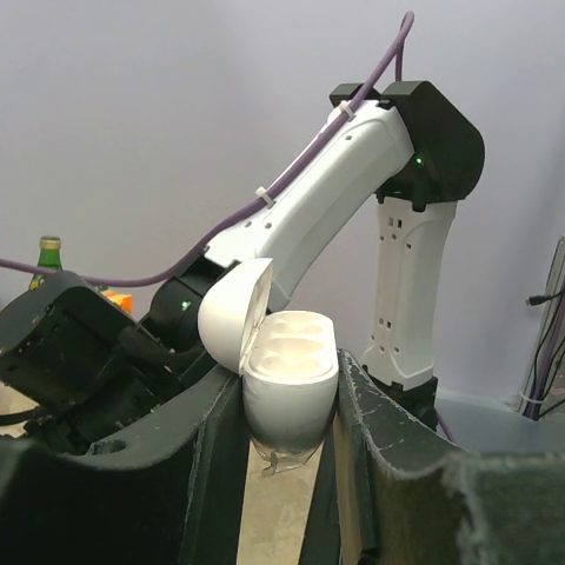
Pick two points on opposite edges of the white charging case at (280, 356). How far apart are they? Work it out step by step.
Actual span: about 5.1 cm
Edges: (233, 269), (323, 434)
Span in the image = sqrt((323 - 233)^2 + (434 - 269)^2) = 188 px
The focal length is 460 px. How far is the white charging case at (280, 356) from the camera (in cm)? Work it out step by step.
Depth = focal length * actual span / span in the image = 460 * 5.1 / 188 = 12.5 cm
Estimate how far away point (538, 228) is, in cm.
73.5
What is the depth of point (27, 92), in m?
0.802
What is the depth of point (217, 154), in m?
0.781
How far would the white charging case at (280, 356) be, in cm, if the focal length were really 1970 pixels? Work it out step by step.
Depth = focal length * actual span / span in the image = 1970 * 5.1 / 188 = 53.4 cm
